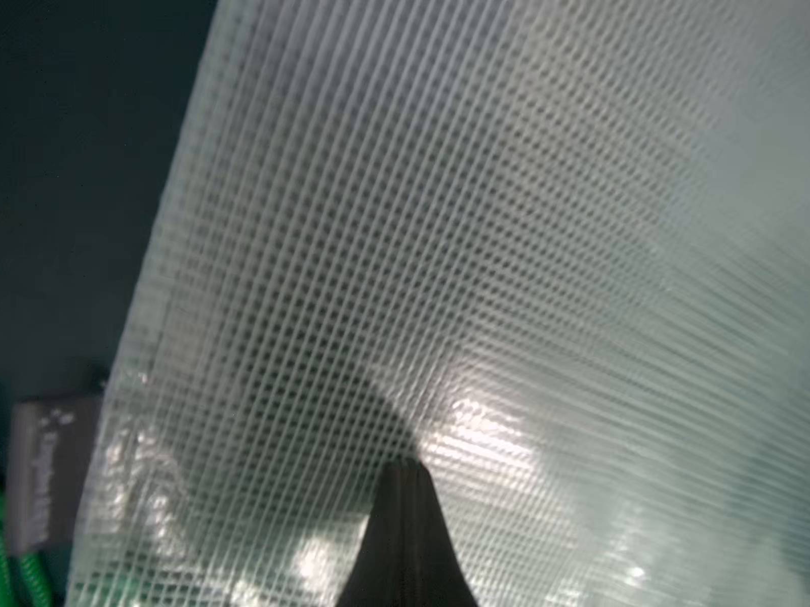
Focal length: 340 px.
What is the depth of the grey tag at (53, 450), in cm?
8.0
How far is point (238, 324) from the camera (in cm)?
7.9
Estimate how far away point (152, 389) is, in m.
0.077
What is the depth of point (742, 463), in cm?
11.5
